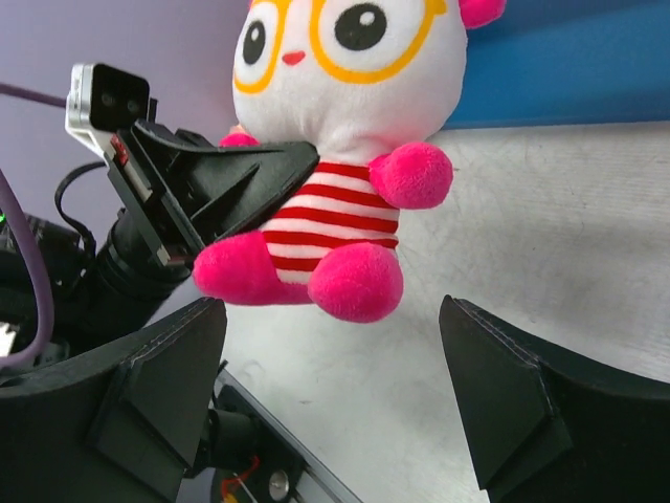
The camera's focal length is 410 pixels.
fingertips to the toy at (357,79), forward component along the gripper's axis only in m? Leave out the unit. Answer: 0.081
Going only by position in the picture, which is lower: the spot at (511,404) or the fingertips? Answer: the spot at (511,404)
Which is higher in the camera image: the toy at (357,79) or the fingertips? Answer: the toy at (357,79)
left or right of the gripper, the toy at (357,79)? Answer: right
